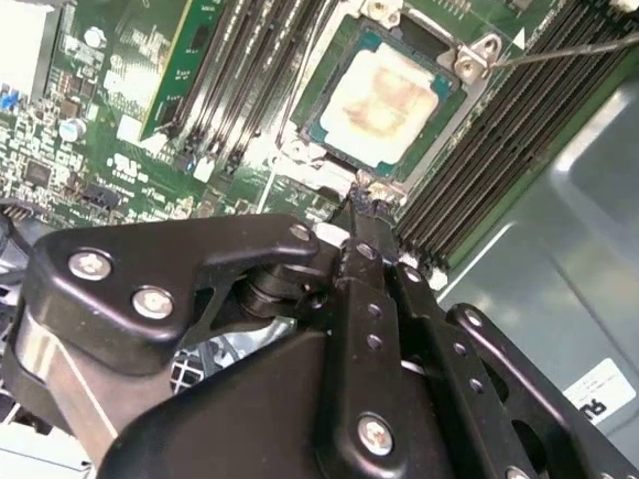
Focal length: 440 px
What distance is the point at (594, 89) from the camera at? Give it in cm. The distance from the camera to the point at (594, 89) is 19.6 centimeters.
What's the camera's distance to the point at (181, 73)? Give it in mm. The point at (181, 73) has a depth from the camera of 176 millimeters.
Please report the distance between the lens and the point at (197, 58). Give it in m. The camera sees the point at (197, 58) at a depth of 0.183 meters.
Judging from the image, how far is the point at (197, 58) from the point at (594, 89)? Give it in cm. distance from the point at (197, 58) to the point at (594, 89) is roughly 17.7 centimeters
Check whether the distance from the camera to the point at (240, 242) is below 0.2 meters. yes
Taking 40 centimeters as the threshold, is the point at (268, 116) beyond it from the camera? no
